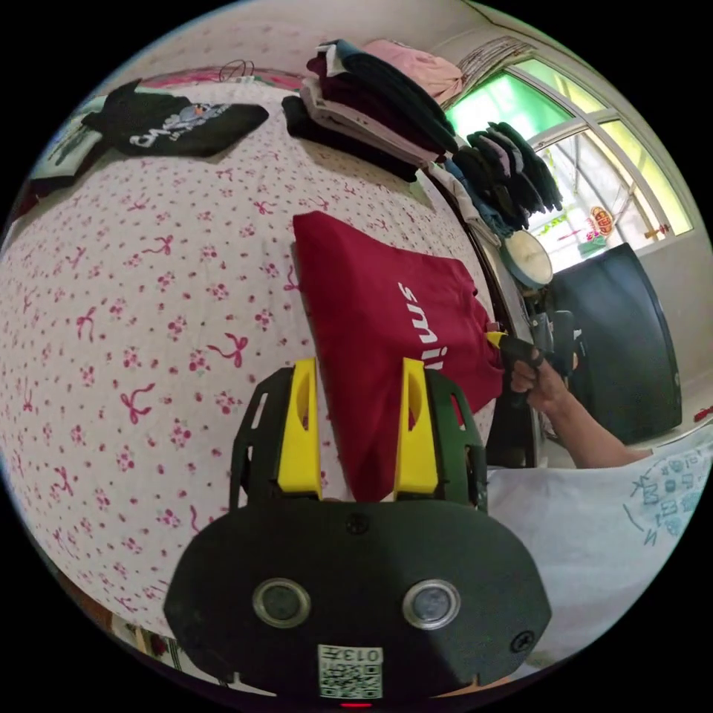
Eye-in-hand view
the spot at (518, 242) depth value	67.1 centimetres
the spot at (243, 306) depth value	14.9 centimetres
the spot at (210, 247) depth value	13.9 centimetres
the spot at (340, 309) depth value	16.0 centimetres
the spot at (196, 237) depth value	13.2 centimetres
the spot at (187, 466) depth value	10.2 centimetres
